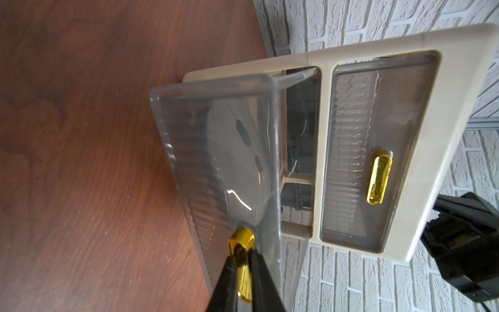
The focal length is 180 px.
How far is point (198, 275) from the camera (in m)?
0.26
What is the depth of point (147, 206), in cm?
17.5
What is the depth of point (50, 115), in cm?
10.9
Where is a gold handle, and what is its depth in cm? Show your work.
Position in the image: (382, 167)
Edges: (374, 204), (384, 151)
Size in pixels = √((384 − 374)² + (204 − 151)²) = 54 px
Actual size ≈ 5.1 cm
Depth = focal length × actual size ÷ size in pixels = 180 × 5.1 ÷ 54 = 17.0 cm
